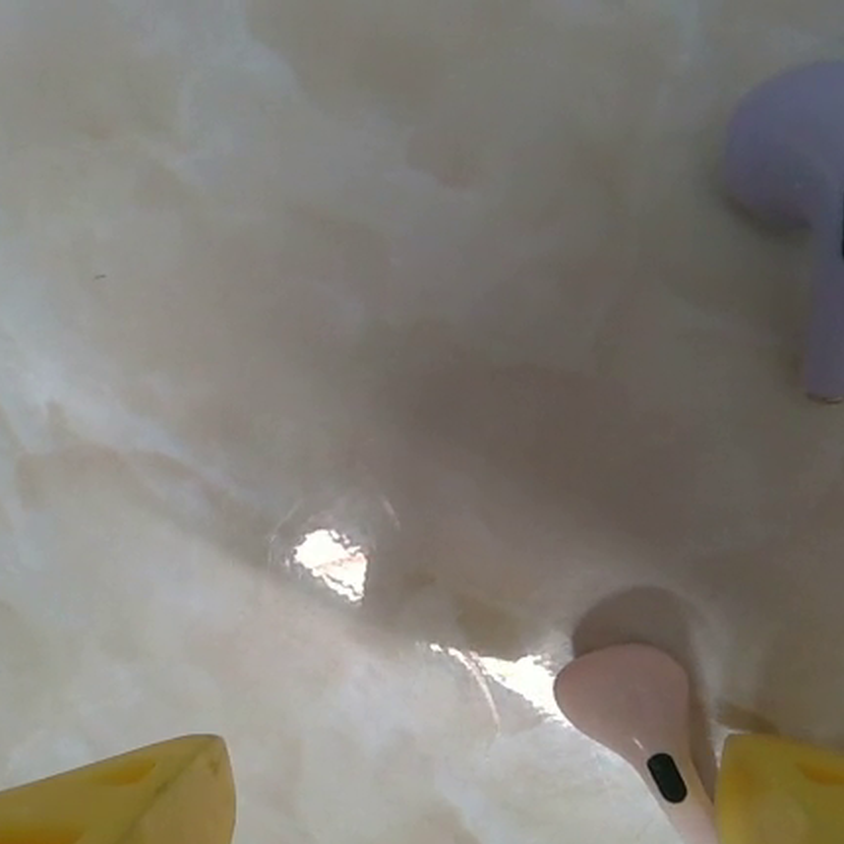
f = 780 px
**Question:** If a printed copy of the photo were rotated by 180 degrees once, where would the pink earbud near (638, 734) be, left or right?
**Answer:** left

**Question:** Would the claim 'the lilac earbud near (825, 187) sits to the left of the pink earbud near (638, 734) from the camera's view' be accurate?
**Answer:** no

**Question:** After turning the picture upside down, would the lilac earbud near (825, 187) end up nearer the bottom edge than the pink earbud near (638, 734)?
**Answer:** yes

